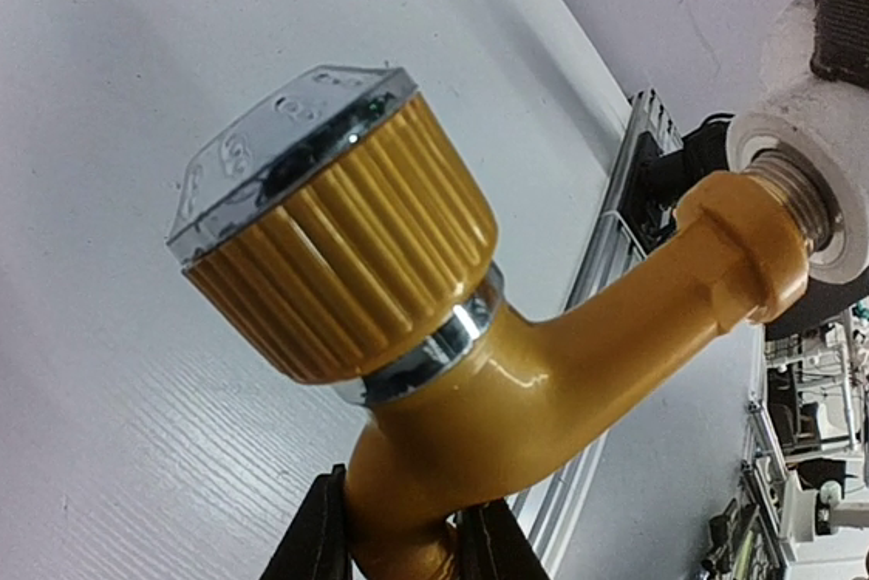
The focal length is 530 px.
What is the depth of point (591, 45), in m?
0.682
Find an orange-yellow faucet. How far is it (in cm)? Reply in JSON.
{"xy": [336, 228], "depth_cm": 5.6}
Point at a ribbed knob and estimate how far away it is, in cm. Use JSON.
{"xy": [356, 266], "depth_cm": 5.7}
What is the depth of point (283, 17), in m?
0.335
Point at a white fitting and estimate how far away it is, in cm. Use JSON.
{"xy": [854, 135], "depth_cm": 6.0}
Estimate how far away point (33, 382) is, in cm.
18.4
